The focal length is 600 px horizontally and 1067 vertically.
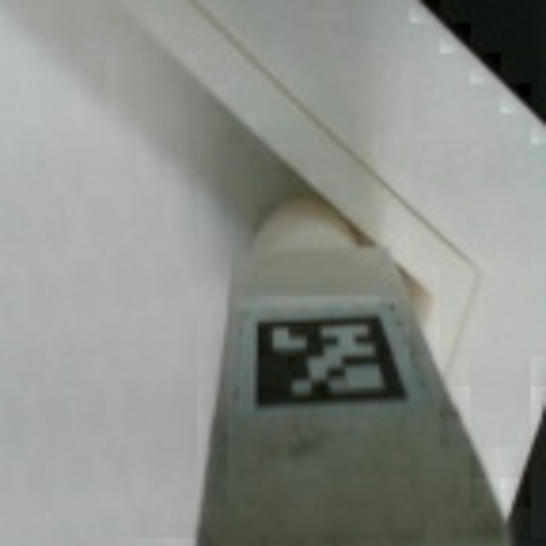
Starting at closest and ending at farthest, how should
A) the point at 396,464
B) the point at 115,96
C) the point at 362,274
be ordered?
1. the point at 396,464
2. the point at 362,274
3. the point at 115,96

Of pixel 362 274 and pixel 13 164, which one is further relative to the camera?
pixel 13 164

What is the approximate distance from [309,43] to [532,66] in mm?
63

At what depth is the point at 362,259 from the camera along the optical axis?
0.105 m

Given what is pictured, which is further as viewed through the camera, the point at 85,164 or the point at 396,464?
the point at 85,164

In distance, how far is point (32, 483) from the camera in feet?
0.493

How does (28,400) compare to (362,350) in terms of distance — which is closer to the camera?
(362,350)

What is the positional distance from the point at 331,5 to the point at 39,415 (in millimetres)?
90

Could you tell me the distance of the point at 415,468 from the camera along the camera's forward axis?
65 mm

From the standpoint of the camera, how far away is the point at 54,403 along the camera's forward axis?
0.148 meters

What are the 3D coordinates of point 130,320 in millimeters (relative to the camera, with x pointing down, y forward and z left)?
(6, 146, 34)

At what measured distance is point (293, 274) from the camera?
99 mm

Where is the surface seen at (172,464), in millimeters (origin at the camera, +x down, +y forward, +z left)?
(27, 150, 25)

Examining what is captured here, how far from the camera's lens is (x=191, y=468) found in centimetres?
15.1

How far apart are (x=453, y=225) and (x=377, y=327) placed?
0.138ft

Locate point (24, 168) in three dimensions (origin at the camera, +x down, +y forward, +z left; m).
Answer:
(-0.014, 0.142, 0.058)

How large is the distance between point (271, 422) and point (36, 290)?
0.306 feet

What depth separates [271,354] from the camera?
0.081m

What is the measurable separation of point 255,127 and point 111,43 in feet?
0.138

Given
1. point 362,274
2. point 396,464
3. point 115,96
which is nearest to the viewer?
point 396,464

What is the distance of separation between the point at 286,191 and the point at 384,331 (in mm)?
62

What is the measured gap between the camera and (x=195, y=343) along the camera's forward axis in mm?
147

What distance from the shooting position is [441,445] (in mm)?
67
